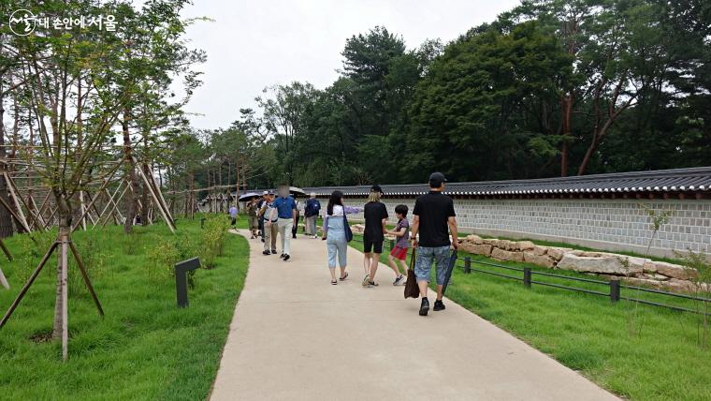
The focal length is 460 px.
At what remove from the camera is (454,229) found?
6004mm

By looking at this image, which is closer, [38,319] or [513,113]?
[38,319]

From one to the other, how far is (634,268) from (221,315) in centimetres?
812

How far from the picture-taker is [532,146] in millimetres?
31594

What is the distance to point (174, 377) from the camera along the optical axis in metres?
3.93

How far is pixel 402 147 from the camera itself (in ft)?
131

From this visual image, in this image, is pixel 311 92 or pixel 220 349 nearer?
pixel 220 349

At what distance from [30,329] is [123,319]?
3.14 ft

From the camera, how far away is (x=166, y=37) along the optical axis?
609 cm

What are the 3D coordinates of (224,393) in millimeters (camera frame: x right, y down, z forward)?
(-1011, 1490, 3564)

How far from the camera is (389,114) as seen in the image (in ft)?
153

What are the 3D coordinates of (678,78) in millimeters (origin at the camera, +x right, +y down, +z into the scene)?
(19606, -7405, 27906)

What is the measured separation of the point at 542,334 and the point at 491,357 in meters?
1.12

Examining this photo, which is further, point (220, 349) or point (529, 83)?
point (529, 83)

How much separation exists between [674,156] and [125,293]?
1267 inches

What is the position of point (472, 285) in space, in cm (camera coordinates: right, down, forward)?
(211, 152, 825)

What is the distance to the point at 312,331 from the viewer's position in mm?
5219

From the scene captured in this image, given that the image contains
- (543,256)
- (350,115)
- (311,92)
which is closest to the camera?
(543,256)

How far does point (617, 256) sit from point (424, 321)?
6113mm

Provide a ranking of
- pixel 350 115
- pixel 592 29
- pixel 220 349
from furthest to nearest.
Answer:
1. pixel 350 115
2. pixel 592 29
3. pixel 220 349

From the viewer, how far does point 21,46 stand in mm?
5570

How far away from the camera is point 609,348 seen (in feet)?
15.4

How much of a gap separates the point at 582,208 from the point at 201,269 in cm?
1329
